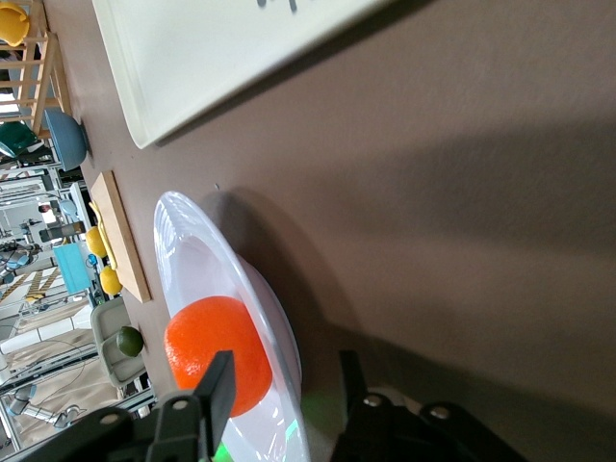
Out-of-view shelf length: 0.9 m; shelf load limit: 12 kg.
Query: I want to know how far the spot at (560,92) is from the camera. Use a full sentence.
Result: The camera sees the spot at (560,92) at a depth of 84 millimeters.
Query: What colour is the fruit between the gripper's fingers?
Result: The fruit is orange.
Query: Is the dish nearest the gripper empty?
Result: No, there's fruit in it.
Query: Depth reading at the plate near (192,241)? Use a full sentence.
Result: From the viewpoint of this photo, the plate near (192,241) is 260 millimeters away.
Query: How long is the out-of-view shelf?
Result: The out-of-view shelf is 0.9 m long.
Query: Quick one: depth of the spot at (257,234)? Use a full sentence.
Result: The spot at (257,234) lies at roughly 233 millimeters from the camera.
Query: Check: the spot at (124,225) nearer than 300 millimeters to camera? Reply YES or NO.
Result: NO.
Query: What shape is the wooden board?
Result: The wooden board is rectangular.
